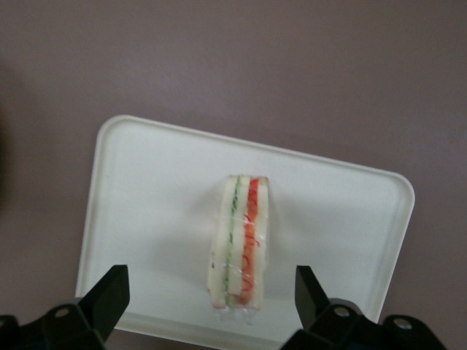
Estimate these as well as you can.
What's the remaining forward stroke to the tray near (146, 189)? 18.5 cm
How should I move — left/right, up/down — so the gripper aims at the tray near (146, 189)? left by 9.5 cm, up by 0.9 cm
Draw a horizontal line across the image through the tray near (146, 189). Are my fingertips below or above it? below
